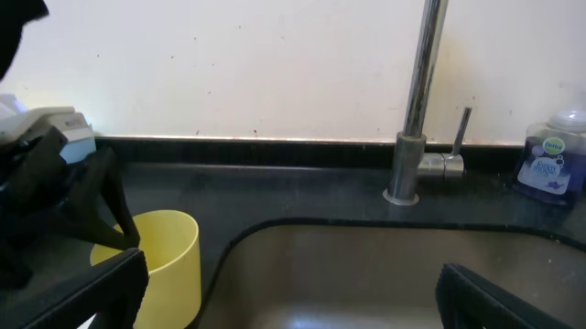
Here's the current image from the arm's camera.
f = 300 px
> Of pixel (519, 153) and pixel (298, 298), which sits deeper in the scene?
pixel (519, 153)
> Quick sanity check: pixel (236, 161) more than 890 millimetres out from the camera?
no
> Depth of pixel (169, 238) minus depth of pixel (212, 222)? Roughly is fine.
-116 millimetres
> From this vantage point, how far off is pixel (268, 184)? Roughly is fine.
495 millimetres
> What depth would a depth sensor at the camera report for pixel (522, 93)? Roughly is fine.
491 millimetres
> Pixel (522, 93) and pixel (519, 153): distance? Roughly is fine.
101 millimetres
